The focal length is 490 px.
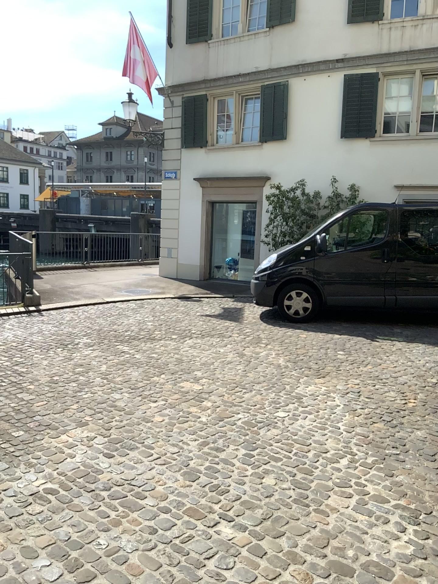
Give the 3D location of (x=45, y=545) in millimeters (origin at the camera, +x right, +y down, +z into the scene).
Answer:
(-806, 1178, 2262)

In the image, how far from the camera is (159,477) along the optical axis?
2.89m

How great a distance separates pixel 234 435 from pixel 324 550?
1285mm

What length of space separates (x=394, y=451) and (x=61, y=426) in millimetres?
2342

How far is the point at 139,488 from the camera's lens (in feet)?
9.04

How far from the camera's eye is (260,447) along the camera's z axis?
10.8ft

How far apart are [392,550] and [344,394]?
7.05 ft

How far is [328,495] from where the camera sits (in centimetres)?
272

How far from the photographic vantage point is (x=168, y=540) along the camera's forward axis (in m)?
2.30

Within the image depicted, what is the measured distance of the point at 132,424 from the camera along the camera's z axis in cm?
363

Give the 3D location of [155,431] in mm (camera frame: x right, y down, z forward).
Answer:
(-468, 1016, 3531)

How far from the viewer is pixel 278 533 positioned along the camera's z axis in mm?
2365

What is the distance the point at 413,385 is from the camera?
468 centimetres

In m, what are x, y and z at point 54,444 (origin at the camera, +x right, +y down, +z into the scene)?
(-1.10, 1.03, 3.27)

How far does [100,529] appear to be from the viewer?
238 cm
